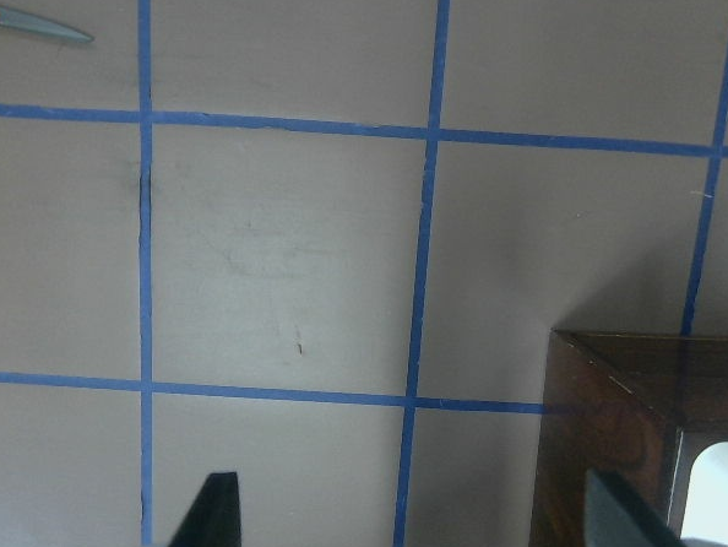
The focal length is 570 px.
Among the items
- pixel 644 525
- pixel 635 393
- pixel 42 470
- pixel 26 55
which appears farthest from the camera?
pixel 42 470

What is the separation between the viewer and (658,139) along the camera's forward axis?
477 mm

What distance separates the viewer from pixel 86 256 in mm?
497

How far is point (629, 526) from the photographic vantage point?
121 mm

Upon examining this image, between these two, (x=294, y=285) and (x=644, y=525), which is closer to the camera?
(x=644, y=525)

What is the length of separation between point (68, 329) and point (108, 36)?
25.4cm

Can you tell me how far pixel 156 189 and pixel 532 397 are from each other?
381 millimetres

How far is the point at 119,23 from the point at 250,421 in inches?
14.07

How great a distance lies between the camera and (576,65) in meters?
0.467

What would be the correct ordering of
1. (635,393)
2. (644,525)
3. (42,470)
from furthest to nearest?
1. (42,470)
2. (635,393)
3. (644,525)

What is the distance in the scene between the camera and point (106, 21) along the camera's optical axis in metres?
0.463

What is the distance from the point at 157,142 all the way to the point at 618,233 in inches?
15.83

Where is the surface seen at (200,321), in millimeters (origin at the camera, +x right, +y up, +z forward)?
(-146, -43, 506)

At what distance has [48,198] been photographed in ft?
1.601

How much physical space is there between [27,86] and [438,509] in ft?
1.707

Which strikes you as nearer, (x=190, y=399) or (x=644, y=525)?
(x=644, y=525)

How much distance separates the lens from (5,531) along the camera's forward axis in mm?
542

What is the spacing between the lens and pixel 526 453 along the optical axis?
20.68 inches

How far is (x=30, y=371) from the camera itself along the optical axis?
51.5cm

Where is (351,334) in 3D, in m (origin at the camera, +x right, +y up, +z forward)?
(-0.012, -0.054, 0.507)

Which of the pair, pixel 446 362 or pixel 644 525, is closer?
pixel 644 525

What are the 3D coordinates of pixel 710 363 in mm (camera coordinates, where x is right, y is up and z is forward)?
(262, -68, 425)

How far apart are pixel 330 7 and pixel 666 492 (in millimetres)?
418
